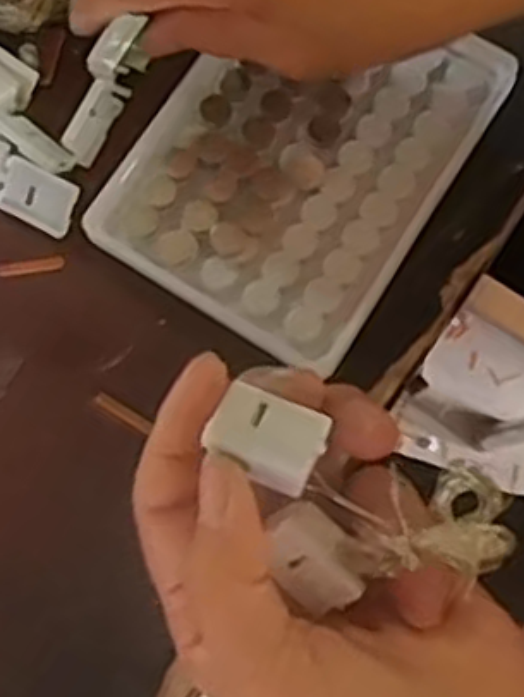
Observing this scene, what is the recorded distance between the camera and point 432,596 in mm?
272

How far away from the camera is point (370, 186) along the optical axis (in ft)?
1.12

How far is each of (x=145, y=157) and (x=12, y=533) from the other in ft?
0.42

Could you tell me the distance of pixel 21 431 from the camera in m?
0.34

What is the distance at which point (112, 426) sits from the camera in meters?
0.34

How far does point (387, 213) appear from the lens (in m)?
0.34

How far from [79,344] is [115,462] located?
41 millimetres

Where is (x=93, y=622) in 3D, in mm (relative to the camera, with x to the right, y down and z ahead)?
(-52, 84, 329)

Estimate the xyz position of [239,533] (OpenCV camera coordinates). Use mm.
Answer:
(-5, 42, 243)

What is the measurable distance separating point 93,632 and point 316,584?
0.09m

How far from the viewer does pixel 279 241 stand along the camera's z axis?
33.5 cm

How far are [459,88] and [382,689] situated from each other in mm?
200

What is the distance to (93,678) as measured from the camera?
32.6 centimetres

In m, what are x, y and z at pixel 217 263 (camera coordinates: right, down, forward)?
(-0.015, -0.028, 0.335)

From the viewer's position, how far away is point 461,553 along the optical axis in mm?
248

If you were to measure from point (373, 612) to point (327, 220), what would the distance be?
0.411 feet

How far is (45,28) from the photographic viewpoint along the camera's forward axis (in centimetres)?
35.3

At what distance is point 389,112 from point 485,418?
750mm
